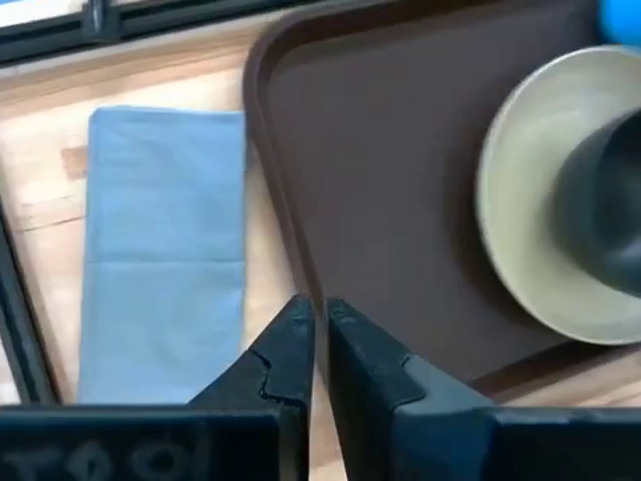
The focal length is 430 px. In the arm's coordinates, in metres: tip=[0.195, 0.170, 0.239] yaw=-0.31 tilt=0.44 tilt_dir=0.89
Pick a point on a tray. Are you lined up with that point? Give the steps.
Tray: at (382, 79)
Where the gripper would land: (246, 286)
Error right in the image ≈ 0.113 m
Error up in the image ≈ 0.174 m
Image right, in the arm's axes = (cos(yaw), sin(yaw)) = (cos(-0.31), sin(-0.31)) = (0.952, -0.305)
Image up, in the arm's axes = (-sin(yaw), cos(yaw)) = (0.305, 0.952)
Move = error right × image right + error up × image up = 0.113 × (0.952, -0.305) + 0.174 × (0.305, 0.952) = (0.161, 0.131) m
New position = tip + move = (0.195, 0.170) + (0.161, 0.131) = (0.356, 0.301) m
Length of the move = √(0.161² + 0.131²) = 0.208 m
Lined up (within 0.02 m)? 0.208 ≥ 0.02, so no
